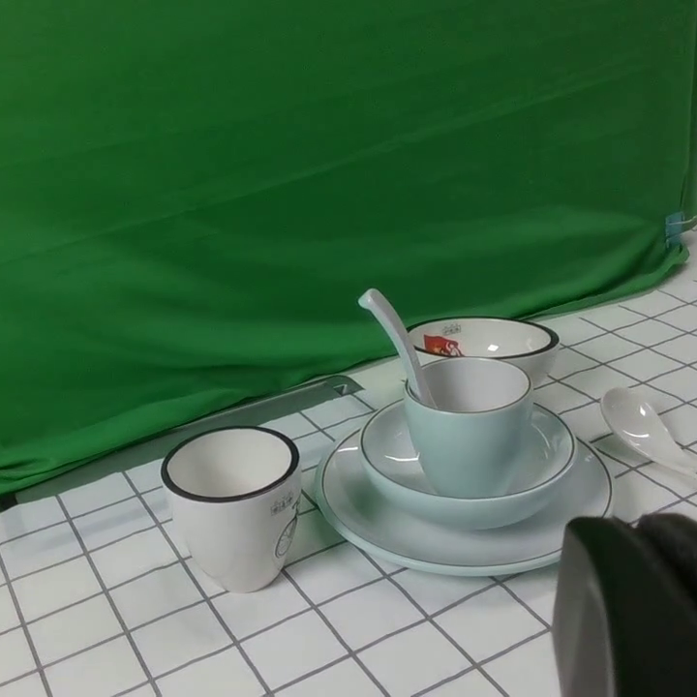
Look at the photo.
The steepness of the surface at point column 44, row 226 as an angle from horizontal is 89 deg.
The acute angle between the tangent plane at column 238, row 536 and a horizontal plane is 77 deg.
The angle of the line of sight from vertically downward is 64 deg.
